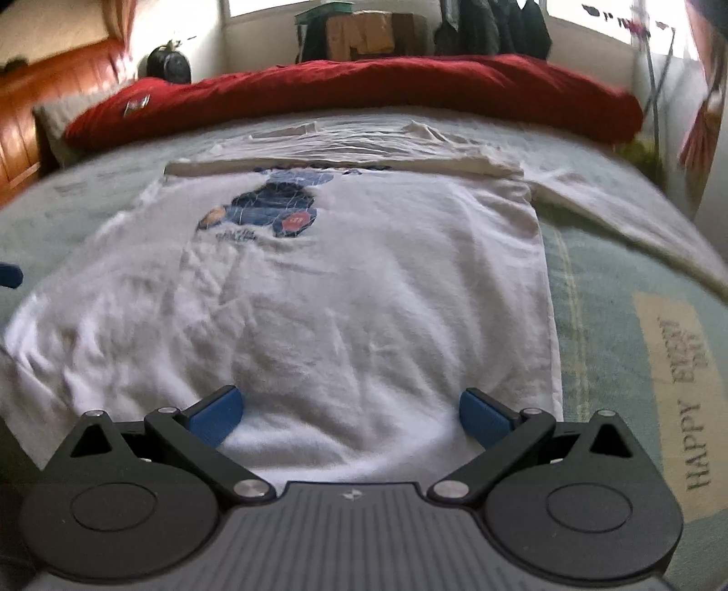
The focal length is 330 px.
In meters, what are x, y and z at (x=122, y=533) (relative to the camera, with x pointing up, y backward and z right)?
(-0.037, -0.038, -0.039)

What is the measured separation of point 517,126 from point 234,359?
25.55 inches

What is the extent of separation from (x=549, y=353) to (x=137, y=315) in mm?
233

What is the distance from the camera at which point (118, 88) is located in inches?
42.19

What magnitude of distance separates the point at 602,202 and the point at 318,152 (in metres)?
0.331

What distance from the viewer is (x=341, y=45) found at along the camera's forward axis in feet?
4.531

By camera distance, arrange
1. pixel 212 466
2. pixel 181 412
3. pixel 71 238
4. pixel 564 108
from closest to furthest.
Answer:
pixel 212 466, pixel 181 412, pixel 71 238, pixel 564 108

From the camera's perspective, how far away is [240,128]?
0.579m

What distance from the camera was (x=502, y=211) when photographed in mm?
244

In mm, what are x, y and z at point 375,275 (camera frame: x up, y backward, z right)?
(22, -193, 13)

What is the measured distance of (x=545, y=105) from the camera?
0.533 m

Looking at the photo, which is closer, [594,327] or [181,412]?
[181,412]

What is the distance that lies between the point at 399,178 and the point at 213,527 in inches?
11.66

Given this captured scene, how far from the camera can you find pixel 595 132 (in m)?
0.532

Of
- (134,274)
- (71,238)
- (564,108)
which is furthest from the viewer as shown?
(564,108)

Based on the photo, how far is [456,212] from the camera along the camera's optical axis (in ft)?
0.784

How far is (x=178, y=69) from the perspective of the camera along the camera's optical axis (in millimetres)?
1406

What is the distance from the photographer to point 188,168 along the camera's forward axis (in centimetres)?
35.2

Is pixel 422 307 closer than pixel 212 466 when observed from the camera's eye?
No

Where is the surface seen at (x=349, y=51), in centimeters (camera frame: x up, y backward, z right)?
(138.6, -139.3, -2.0)

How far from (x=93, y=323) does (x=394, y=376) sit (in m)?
0.188

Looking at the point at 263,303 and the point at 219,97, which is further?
the point at 219,97

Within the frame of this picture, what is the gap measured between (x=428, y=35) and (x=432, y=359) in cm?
207.5
